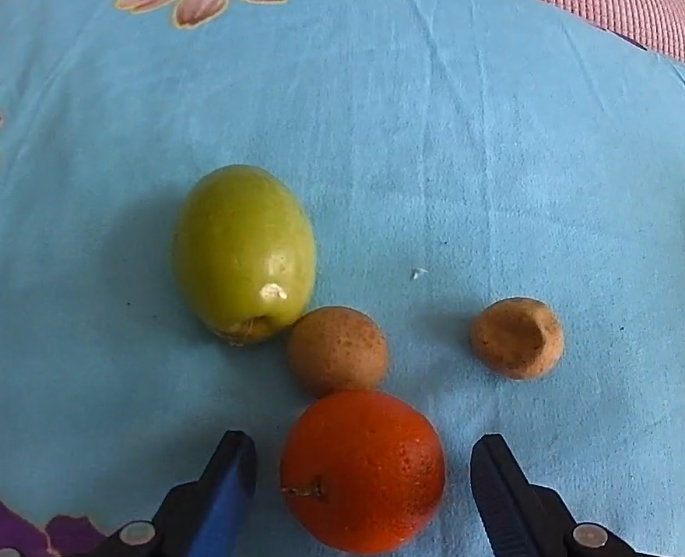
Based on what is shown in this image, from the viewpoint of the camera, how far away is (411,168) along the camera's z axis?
0.164 m

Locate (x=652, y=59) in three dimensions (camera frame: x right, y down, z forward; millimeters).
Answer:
(200, -149, 241)

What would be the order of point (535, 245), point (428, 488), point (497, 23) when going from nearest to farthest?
point (428, 488) < point (535, 245) < point (497, 23)

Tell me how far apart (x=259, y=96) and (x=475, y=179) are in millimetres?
86

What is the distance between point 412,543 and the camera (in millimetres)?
109

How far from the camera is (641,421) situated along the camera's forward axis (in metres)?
0.131

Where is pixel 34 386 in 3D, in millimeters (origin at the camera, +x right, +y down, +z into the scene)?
(-89, 29, 114)

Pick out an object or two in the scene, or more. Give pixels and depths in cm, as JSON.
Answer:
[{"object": "large orange", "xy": [363, 470], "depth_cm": 9.3}, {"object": "green fruit", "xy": [242, 252], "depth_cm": 11.4}, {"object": "table", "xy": [429, 118], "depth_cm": 17.6}]

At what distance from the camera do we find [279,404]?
12.4cm

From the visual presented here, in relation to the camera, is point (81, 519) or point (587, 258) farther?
point (587, 258)

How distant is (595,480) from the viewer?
0.121m

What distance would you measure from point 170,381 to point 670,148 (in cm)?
24.9

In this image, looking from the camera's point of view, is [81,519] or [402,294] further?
[402,294]

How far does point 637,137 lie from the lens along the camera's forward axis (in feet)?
0.644

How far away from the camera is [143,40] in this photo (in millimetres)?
179

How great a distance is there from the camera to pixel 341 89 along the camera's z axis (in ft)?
0.580

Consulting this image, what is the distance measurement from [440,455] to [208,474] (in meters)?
0.052

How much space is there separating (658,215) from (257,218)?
6.69 inches
